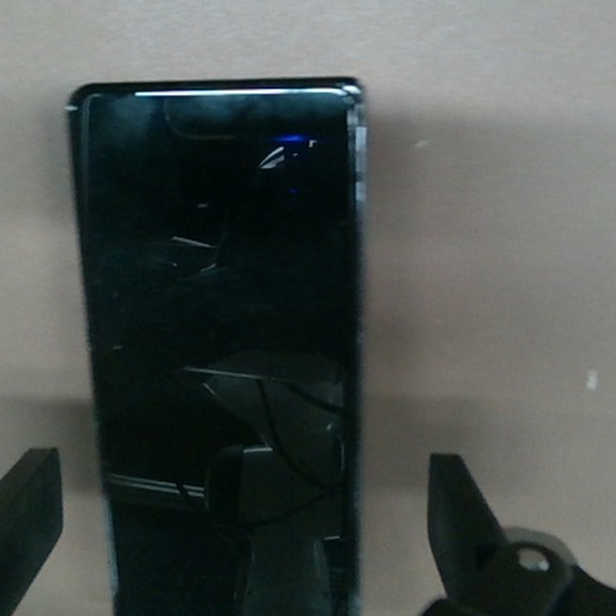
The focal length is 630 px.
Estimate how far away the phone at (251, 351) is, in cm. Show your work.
Actual size ~ 6.6 cm
Edge pixels: (91, 351), (359, 351)
Size in the image = 359 - 91 = 268 px
Depth = focal length * actual size / size in the image = 630 * 6.6 / 268 = 15.5 cm
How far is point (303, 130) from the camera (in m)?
0.141
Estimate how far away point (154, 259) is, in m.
0.149
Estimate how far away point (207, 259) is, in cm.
14.8
